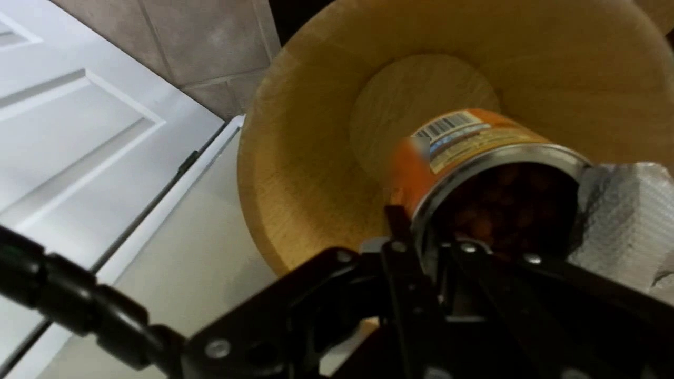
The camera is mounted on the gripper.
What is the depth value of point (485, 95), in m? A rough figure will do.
0.38
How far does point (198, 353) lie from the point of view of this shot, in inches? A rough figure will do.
3
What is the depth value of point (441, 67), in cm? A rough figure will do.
37
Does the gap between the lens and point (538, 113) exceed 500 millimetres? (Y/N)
N
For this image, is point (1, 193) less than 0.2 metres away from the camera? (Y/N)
N
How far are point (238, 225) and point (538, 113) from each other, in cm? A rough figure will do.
47
